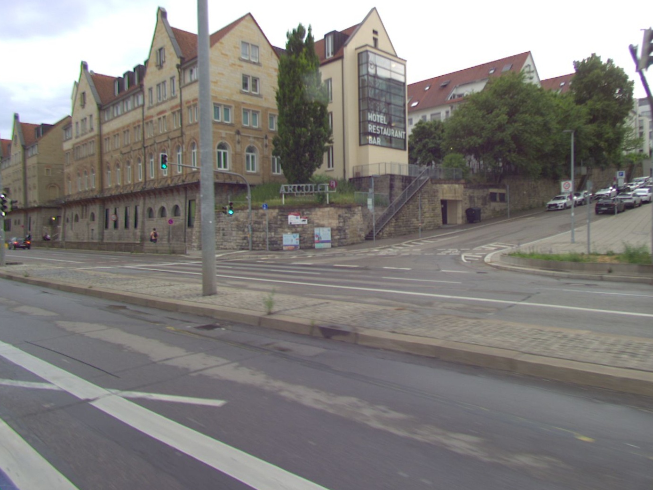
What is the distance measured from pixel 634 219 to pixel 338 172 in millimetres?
24208

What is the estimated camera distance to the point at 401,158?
1742 inches

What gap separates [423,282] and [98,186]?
2041 inches

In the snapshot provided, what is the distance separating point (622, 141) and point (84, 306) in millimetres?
81147

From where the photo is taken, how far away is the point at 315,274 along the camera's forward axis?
59.0ft

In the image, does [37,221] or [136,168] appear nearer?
[136,168]

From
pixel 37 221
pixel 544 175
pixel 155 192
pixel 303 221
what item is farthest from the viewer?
pixel 37 221

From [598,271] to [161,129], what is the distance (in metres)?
40.9

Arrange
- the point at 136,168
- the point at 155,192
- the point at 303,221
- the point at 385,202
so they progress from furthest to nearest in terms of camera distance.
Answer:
the point at 136,168 > the point at 155,192 > the point at 385,202 > the point at 303,221

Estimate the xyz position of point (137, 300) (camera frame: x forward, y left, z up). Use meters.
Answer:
(10.44, 4.07, -1.16)

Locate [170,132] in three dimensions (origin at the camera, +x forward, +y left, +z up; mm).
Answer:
(43652, 14183, 10053)

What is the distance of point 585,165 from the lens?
69.9 m

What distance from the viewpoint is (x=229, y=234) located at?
121 ft

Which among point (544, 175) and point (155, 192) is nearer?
point (155, 192)

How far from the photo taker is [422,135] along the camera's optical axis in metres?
58.2

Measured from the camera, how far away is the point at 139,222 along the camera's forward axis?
48137 millimetres

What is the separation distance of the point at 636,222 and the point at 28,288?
119 ft

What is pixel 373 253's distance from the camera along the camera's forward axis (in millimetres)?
28099

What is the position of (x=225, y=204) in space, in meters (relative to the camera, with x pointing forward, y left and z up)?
(39.13, 8.27, 3.25)

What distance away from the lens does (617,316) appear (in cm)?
799

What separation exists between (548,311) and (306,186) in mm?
31919

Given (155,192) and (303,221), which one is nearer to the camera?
(303,221)

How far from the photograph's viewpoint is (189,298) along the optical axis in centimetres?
1003
